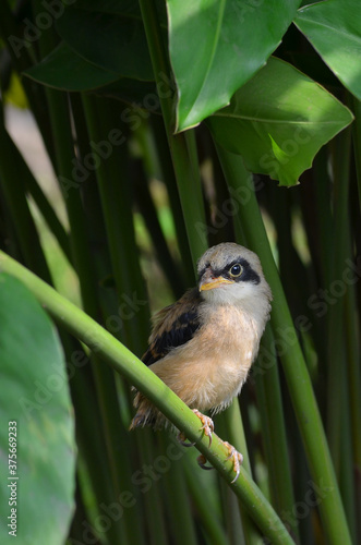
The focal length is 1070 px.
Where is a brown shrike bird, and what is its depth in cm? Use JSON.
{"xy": [209, 338], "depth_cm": 64.3}
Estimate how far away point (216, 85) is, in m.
0.481
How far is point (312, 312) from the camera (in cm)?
70.9
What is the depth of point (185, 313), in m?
0.654
